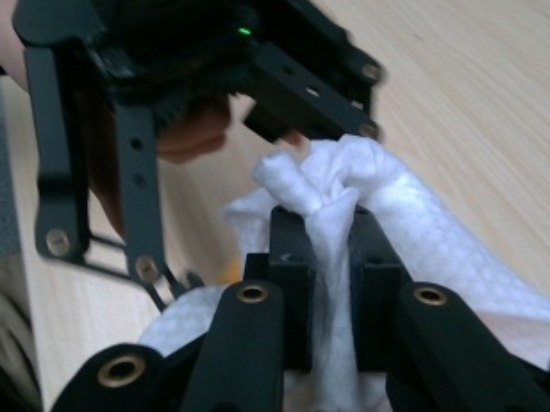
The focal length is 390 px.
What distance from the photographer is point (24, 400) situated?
27.2 centimetres

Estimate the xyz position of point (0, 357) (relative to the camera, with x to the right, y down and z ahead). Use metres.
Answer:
(-0.195, 0.108, 0.278)

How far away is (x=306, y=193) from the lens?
9.1 cm

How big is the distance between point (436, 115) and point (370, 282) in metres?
0.259

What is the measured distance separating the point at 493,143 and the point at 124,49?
26.4 cm

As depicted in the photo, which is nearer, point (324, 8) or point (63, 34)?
point (63, 34)

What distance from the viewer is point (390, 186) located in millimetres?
111

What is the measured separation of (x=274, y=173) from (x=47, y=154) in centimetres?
6.7

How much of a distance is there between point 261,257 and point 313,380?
0.028 metres

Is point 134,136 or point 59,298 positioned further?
point 59,298

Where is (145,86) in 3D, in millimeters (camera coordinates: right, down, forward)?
(-39, -36, 116)

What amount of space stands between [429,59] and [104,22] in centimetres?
29.6

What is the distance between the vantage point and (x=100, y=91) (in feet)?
0.410

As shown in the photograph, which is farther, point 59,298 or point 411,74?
point 411,74

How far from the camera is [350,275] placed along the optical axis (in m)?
0.083

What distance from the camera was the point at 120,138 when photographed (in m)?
0.115

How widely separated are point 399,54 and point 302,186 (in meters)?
0.292

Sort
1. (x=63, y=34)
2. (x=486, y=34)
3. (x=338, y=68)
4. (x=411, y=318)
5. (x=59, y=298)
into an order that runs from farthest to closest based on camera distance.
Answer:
(x=486, y=34) → (x=59, y=298) → (x=338, y=68) → (x=63, y=34) → (x=411, y=318)

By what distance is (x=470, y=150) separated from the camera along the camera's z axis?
27.5 cm

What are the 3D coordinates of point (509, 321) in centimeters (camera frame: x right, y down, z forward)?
(5.0, 2.5, 8.2)

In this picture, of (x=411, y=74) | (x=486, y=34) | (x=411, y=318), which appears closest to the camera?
(x=411, y=318)

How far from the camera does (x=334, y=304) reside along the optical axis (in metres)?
0.083

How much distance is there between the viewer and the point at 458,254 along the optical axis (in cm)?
9.4
